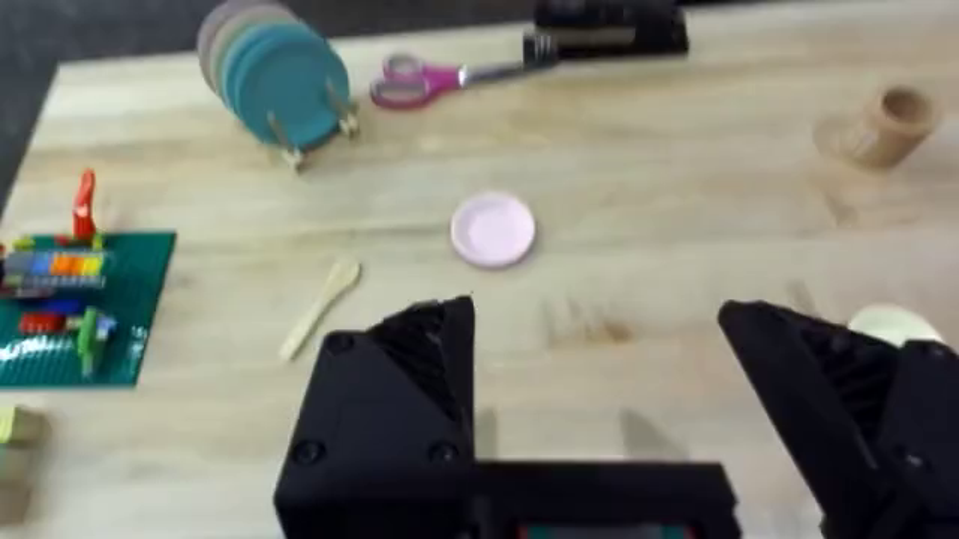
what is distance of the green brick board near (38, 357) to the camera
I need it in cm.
About 49.4 cm.
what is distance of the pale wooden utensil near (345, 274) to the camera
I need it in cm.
About 51.5 cm.
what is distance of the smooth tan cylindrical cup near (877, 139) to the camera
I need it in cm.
About 50.4 cm.
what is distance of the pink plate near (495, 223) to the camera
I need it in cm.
About 52.3 cm.
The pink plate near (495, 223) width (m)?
It's about 0.078 m across.
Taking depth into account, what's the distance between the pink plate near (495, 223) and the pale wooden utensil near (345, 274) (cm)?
Straight line: 15.0 cm.
